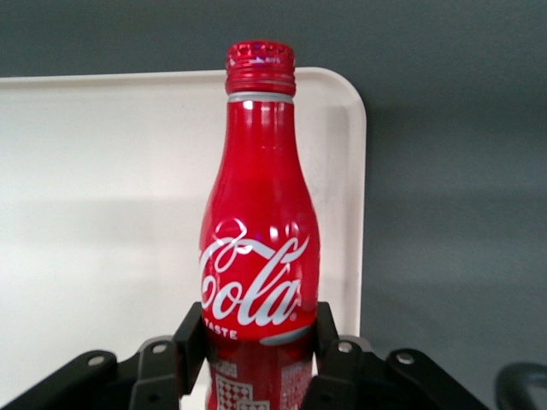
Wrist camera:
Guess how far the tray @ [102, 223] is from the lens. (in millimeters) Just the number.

242

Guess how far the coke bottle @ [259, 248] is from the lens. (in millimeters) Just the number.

114

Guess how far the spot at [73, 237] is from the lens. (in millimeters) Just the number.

246

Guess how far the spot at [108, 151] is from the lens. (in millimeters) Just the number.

236

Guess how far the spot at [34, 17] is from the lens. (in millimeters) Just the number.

231

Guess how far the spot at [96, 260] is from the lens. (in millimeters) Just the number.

246

